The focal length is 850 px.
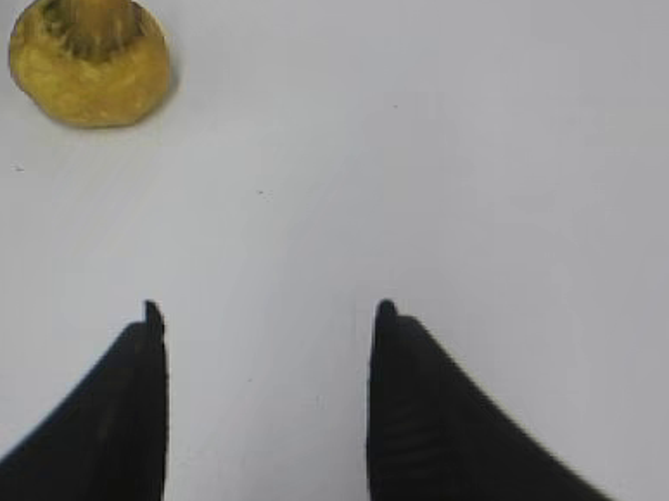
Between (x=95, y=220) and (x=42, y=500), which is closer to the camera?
(x=42, y=500)

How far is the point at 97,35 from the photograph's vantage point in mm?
358

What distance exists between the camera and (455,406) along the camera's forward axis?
95 millimetres

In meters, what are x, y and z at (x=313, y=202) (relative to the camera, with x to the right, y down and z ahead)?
(-0.010, -0.023, 0.403)

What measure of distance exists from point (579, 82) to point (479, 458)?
16.11 inches

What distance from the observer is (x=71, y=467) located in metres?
0.08

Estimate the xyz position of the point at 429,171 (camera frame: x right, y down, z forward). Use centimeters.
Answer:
(4.7, -3.9, 42.0)

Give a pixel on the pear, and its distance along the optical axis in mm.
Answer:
[92,50], 363 mm

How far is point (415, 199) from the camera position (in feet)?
1.35

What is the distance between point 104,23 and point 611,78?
0.27 meters

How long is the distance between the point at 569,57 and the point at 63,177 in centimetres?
27.7

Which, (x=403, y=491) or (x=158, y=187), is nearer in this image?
(x=403, y=491)

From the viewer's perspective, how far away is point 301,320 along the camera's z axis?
0.37 meters

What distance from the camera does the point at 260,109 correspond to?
0.43 metres

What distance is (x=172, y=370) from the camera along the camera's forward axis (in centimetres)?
35.2

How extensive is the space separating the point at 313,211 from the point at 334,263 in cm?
2.9

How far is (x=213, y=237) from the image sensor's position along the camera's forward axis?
38.6cm

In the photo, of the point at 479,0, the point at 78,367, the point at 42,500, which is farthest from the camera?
the point at 479,0
